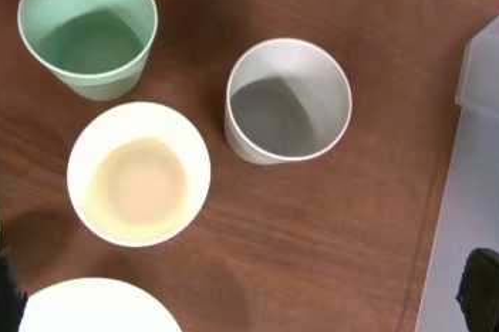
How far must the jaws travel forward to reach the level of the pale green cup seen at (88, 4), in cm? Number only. 24.3
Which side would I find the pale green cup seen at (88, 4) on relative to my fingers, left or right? left
